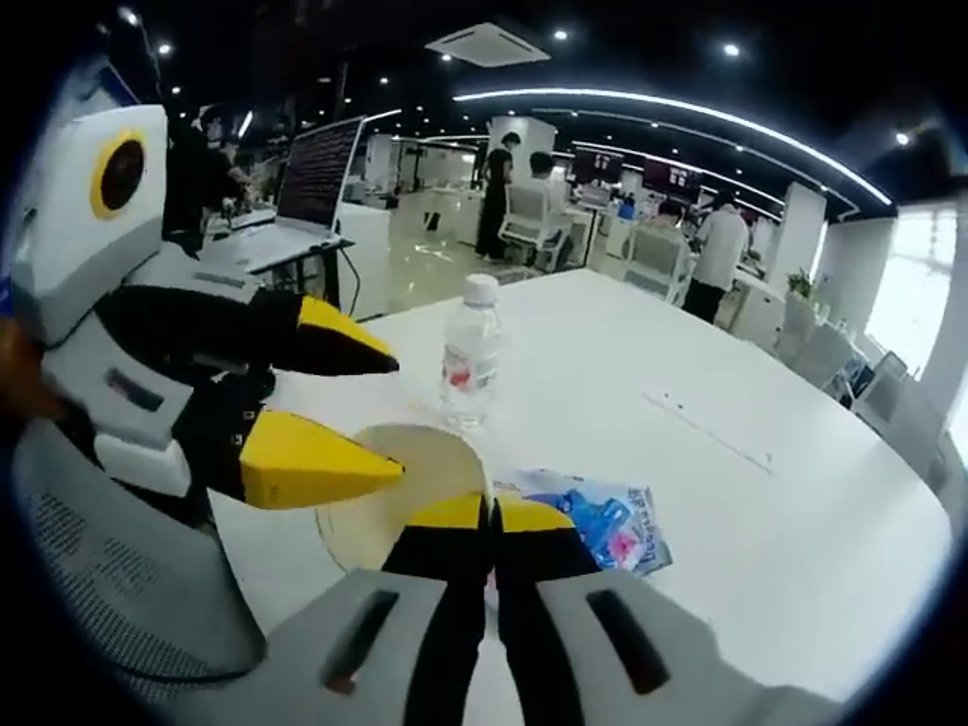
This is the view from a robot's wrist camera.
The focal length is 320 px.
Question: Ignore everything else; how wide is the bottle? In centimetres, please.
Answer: 5.2 centimetres

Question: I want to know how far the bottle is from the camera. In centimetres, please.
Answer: 31.1 centimetres

